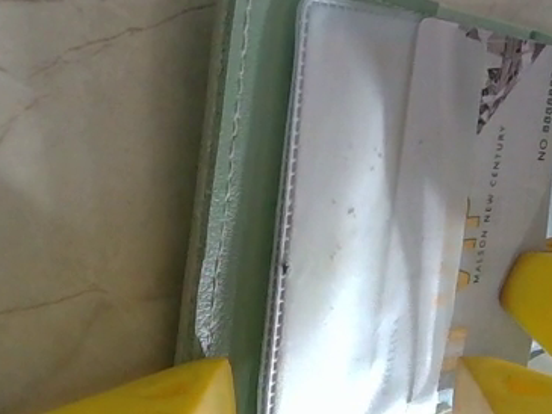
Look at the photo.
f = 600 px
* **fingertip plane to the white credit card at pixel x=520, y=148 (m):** 0.067
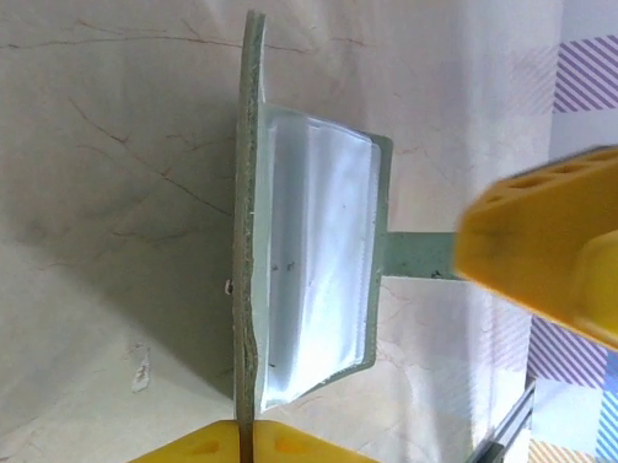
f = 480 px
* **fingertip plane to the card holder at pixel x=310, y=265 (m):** 0.078
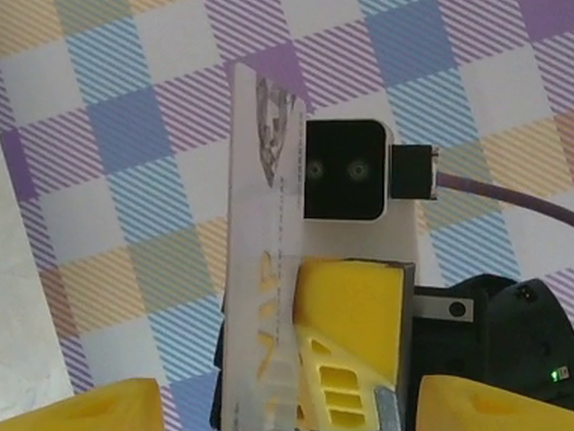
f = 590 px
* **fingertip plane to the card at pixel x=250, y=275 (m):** 0.031
